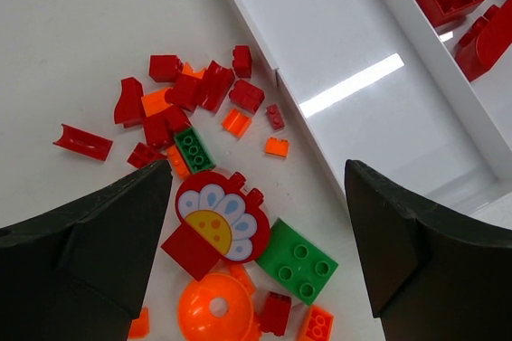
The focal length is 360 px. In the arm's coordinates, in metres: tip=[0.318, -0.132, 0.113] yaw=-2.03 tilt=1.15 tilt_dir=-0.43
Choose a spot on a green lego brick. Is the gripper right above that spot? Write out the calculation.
Green lego brick: at (300, 268)
Going straight down, the gripper lands at: (270, 188)
Offset right in the image ≈ 0.019 m
Offset up in the image ≈ -0.050 m
Image right, in the arm's axes = (cos(yaw), sin(yaw)) = (cos(-2.03), sin(-2.03)) = (-0.443, -0.896)
Image up, in the arm's axes = (-sin(yaw), cos(yaw)) = (0.896, -0.443)
Move = offset right * image right + offset up * image up = 0.019 * (-0.443, -0.896) + (-0.050) * (0.896, -0.443) = (-0.053, 0.005) m
Target = tip + move = (0.318, -0.132) + (-0.053, 0.005) = (0.265, -0.127) m
Distance to move = sqrt((-0.053)^2 + 0.005^2) = 0.053 m
Lined up (within 0.02 m)? 0.053 >= 0.02, so no
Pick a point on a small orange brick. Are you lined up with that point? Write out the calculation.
Small orange brick: at (277, 146)
Going straight down, the gripper lands at: (270, 188)
Offset right in the image ≈ 0.005 m
Offset up in the image ≈ 0.028 m
Image right, in the arm's axes = (cos(yaw), sin(yaw)) = (cos(-2.03), sin(-2.03)) = (-0.443, -0.896)
Image up, in the arm's axes = (-sin(yaw), cos(yaw)) = (0.896, -0.443)
Move = offset right * image right + offset up * image up = 0.005 * (-0.443, -0.896) + 0.028 * (0.896, -0.443) = (0.023, -0.017) m
Target = tip + move = (0.318, -0.132) + (0.023, -0.017) = (0.341, -0.149) m
Distance to move = sqrt(0.023^2 + (-0.017)^2) = 0.029 m
Lined up (within 0.02 m)? 0.029 >= 0.02, so no
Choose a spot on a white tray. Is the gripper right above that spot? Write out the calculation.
White tray: at (377, 88)
Going straight down, the gripper lands at: (270, 188)
Offset right in the image ≈ 0.077 m
Offset up in the image ≈ 0.070 m
Image right, in the arm's axes = (cos(yaw), sin(yaw)) = (cos(-2.03), sin(-2.03)) = (-0.443, -0.896)
Image up, in the arm's axes = (-sin(yaw), cos(yaw)) = (0.896, -0.443)
Move = offset right * image right + offset up * image up = 0.077 * (-0.443, -0.896) + 0.070 * (0.896, -0.443) = (0.029, -0.100) m
Target = tip + move = (0.318, -0.132) + (0.029, -0.100) = (0.347, -0.232) m
Distance to move = sqrt(0.029^2 + (-0.100)^2) = 0.104 m
Lined up (within 0.02 m)? 0.104 >= 0.02, so no
